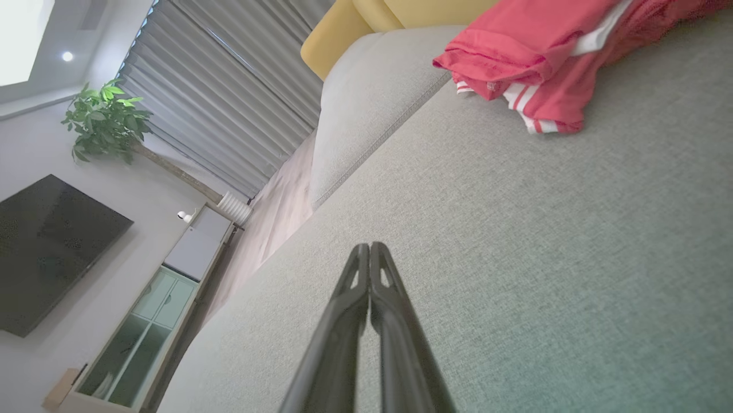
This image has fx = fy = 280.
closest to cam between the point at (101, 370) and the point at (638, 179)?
The point at (638, 179)
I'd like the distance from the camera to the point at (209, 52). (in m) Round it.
About 3.1 m
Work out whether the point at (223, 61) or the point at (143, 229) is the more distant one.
The point at (223, 61)
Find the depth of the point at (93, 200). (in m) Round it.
About 2.4 m
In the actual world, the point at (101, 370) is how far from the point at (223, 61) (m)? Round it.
About 3.2 m
